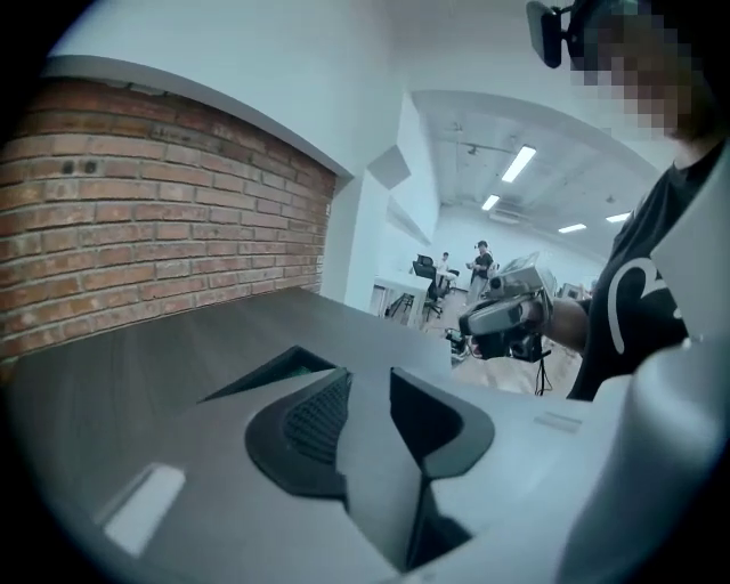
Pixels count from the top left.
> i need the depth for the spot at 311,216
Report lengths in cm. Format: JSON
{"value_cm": 87.4}
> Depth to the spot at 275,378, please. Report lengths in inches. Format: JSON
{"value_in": 9.8}
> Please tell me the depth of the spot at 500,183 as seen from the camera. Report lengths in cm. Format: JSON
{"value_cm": 300.2}
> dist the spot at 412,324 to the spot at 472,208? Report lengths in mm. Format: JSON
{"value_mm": 4833}
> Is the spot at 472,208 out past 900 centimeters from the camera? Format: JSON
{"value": false}
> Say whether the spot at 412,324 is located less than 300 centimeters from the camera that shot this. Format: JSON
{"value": true}
